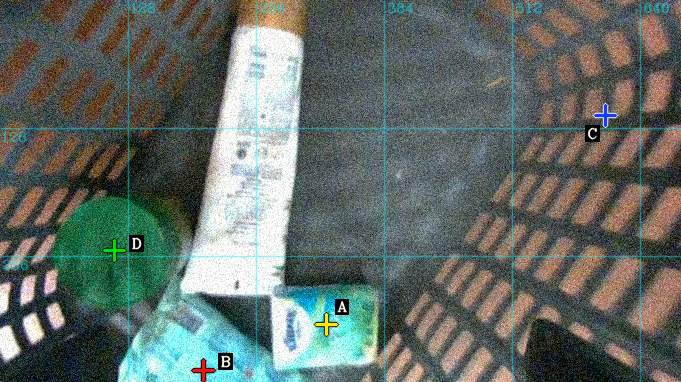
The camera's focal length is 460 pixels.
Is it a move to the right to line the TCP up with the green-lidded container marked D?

nope

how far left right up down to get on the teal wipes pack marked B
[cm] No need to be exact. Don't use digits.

eight centimetres left, seventeen centimetres down

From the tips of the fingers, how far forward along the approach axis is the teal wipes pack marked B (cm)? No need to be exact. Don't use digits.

fifteen centimetres

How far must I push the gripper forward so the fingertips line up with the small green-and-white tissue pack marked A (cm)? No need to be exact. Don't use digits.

seventeen centimetres

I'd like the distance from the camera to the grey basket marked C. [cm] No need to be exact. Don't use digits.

twenty-seven centimetres

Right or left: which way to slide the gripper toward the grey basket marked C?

right

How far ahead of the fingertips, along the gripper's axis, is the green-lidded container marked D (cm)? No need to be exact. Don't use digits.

fifteen centimetres

